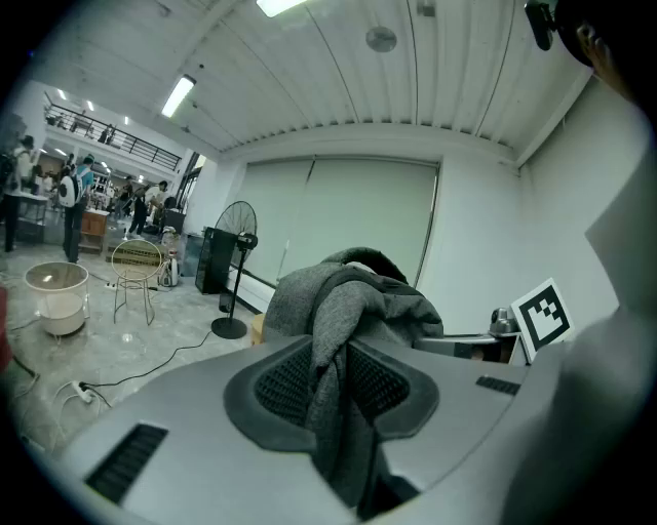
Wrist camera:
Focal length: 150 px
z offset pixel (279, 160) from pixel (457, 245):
1.48 metres
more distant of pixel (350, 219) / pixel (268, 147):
pixel (268, 147)
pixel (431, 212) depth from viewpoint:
1.79 metres
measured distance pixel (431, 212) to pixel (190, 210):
6.38 metres
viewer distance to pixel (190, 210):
3.97 metres
